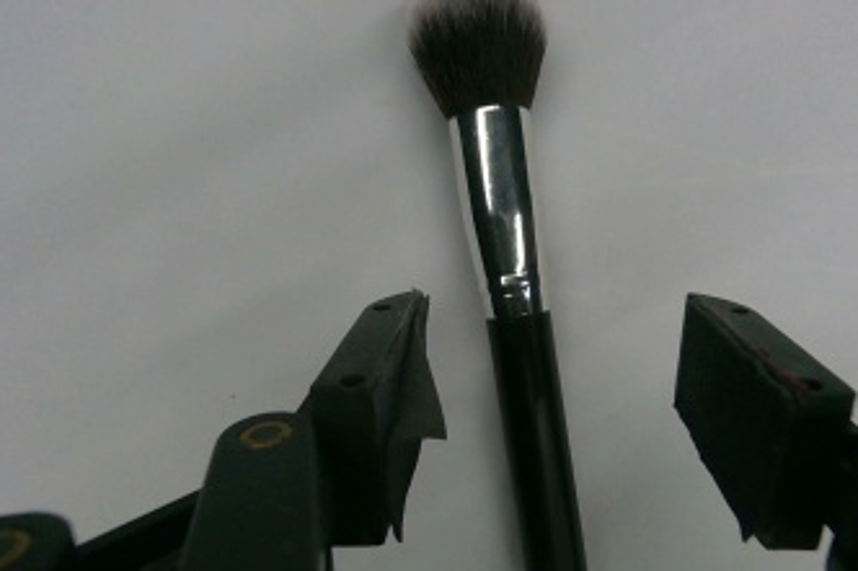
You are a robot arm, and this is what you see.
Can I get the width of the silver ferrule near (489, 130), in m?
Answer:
0.016 m
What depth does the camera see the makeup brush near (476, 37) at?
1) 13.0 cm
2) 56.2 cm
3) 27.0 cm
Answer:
1
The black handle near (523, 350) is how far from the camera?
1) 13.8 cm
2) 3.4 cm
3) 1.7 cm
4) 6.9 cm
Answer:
1
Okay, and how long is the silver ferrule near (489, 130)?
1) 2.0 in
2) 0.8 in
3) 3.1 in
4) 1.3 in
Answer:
1
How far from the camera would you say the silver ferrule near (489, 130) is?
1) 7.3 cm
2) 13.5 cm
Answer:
2
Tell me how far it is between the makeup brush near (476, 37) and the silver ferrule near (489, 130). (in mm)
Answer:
21 mm
